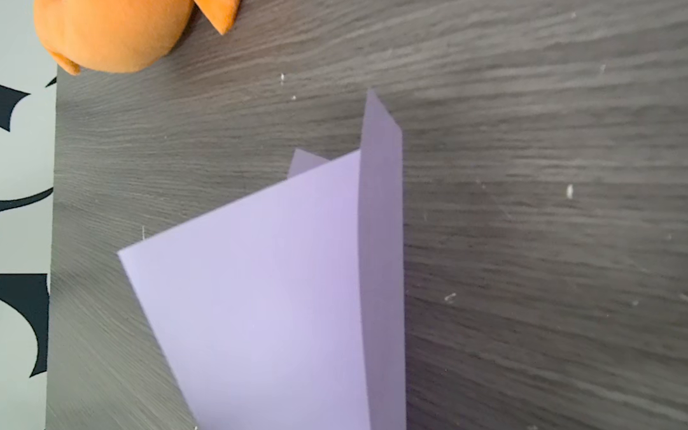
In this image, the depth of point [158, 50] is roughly 254 millimeters.
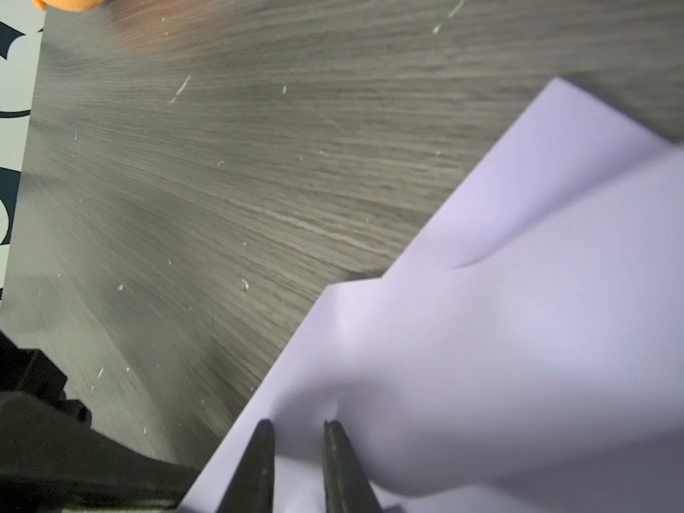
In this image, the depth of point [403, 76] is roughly 95 millimeters.
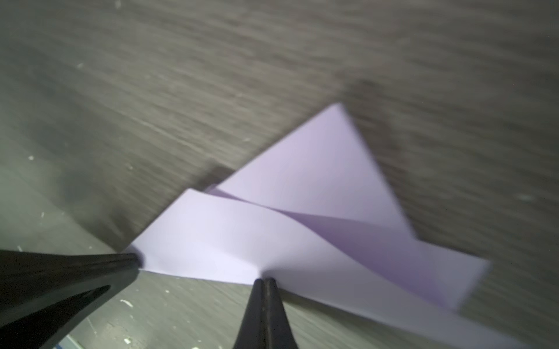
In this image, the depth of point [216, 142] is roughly 83 millimeters.
